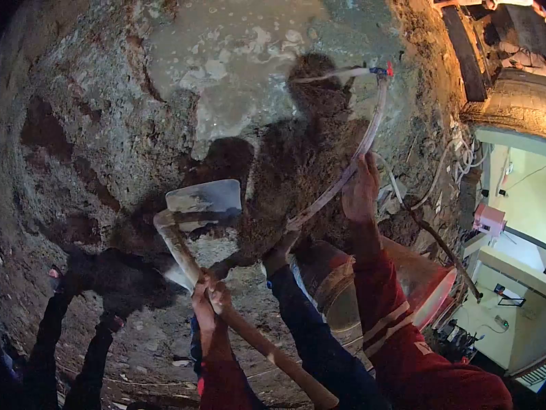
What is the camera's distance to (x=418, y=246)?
144.9 cm

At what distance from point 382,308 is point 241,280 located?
737 mm

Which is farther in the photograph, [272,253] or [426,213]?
[426,213]

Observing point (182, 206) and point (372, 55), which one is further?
point (372, 55)

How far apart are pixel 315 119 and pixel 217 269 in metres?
0.660

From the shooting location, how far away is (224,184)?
1.693ft

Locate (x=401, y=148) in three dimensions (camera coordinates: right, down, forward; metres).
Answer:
(0.773, -0.337, 1.058)

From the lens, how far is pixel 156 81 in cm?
59.9

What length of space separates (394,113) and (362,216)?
694 millimetres

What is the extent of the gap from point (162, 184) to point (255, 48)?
636 millimetres

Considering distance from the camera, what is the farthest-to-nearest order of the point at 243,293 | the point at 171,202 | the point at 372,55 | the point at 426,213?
the point at 426,213
the point at 243,293
the point at 372,55
the point at 171,202

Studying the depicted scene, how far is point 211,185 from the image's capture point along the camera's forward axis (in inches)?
19.93

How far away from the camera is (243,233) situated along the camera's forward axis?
67.8cm

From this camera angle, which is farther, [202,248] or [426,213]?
[426,213]

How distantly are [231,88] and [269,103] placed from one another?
0.166 meters

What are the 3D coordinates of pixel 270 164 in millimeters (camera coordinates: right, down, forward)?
(-7, -133, 686)

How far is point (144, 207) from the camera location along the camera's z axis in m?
0.578

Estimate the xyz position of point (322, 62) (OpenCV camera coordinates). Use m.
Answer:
(0.205, -0.605, 0.724)

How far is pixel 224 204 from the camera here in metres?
0.566

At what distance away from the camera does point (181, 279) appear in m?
0.676

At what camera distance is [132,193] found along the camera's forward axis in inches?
23.06

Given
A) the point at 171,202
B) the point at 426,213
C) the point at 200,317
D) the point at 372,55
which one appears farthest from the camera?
the point at 426,213

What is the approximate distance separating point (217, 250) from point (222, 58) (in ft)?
2.331
